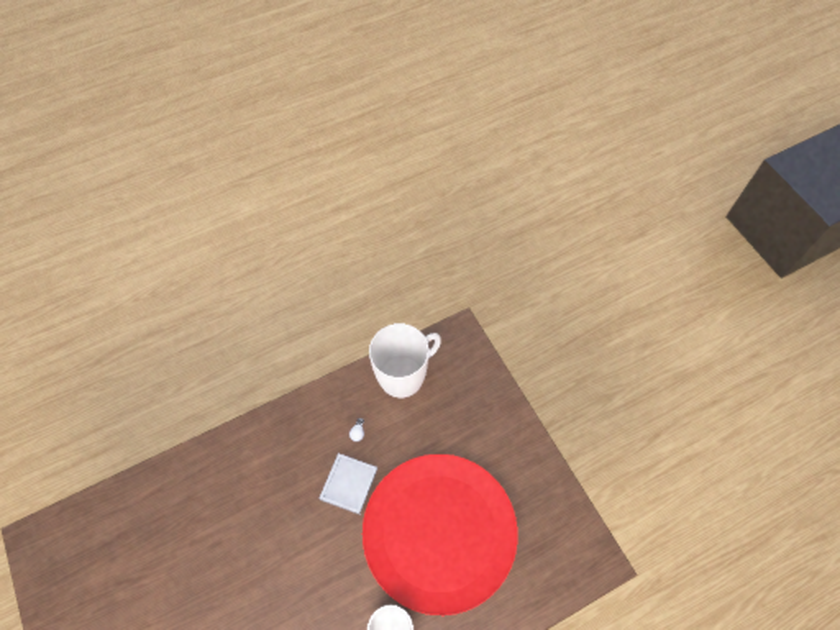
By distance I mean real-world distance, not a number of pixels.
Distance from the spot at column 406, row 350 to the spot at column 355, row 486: 24.6 centimetres
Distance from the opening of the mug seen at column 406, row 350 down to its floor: 11.1 centimetres
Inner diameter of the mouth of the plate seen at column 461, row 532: 23.9 centimetres
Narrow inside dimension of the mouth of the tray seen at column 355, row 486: 6.0 centimetres
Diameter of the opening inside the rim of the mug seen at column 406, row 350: 9.3 centimetres
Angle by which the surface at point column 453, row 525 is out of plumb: 90°
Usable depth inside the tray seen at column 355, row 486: 0.8 centimetres
